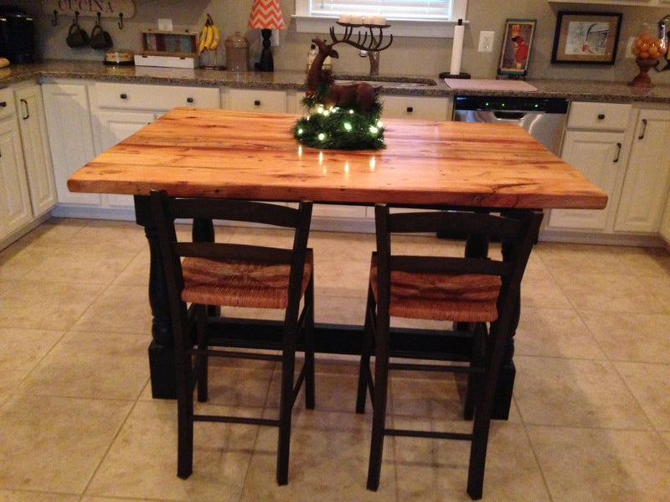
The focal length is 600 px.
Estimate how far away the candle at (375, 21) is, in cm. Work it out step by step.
Opposite edges: (363, 19), (387, 22)
Physical size ≈ 12.7 cm
Size in pixels = √((387 − 363)² + (22 − 19)²) = 24 px
Distance = focal length × physical size ÷ size in pixels = 600 × 12.7 ÷ 24 = 317.5 cm
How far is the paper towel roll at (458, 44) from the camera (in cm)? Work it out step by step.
Opposite edges: (460, 19), (454, 75)
Physical size ≈ 36.0 cm
Size in pixels = √((460 − 454)² + (75 − 19)²) = 56 px
Distance = focal length × physical size ÷ size in pixels = 600 × 36.0 ÷ 56 = 385.7 cm
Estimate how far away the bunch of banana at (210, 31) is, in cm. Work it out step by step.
Opposite edges: (208, 13), (203, 53)
Physical size ≈ 25.8 cm
Size in pixels = √((208 − 203)² + (53 − 13)²) = 40 px
Distance = focal length × physical size ÷ size in pixels = 600 × 25.8 ÷ 40 = 387.0 cm
